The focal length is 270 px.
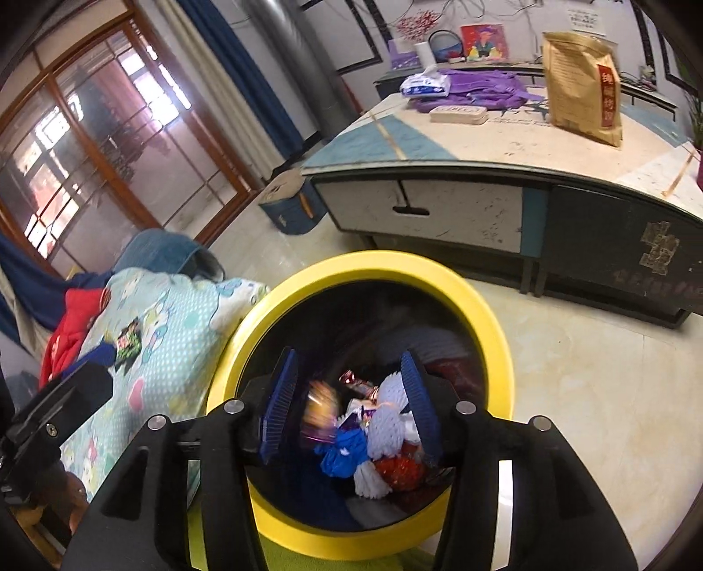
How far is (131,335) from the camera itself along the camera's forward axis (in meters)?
0.258

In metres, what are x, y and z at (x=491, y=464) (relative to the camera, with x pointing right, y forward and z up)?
(0.036, 0.050, -0.045)

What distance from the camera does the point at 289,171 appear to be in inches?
52.91

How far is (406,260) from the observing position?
0.240 metres

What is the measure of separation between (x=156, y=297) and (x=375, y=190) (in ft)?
1.851

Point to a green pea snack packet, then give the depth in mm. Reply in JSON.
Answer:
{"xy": [128, 343], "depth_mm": 252}

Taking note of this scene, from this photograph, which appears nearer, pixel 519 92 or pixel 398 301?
pixel 398 301

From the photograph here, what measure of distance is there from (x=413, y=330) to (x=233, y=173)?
2188mm

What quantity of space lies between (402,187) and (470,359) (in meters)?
0.512

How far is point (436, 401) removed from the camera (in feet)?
0.265

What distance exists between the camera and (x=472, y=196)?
514mm

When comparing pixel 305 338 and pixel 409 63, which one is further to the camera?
pixel 409 63

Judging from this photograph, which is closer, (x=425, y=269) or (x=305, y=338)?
(x=425, y=269)

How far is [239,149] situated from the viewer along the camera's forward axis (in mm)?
1773

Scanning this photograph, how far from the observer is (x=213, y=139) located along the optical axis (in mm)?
1716

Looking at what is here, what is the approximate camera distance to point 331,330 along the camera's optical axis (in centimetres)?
32.6

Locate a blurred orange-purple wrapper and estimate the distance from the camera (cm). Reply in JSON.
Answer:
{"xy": [318, 415], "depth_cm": 34.1}

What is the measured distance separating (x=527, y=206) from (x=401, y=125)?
0.446 meters

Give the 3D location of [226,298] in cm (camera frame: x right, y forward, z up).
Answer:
(-13.0, 26.6, -1.0)
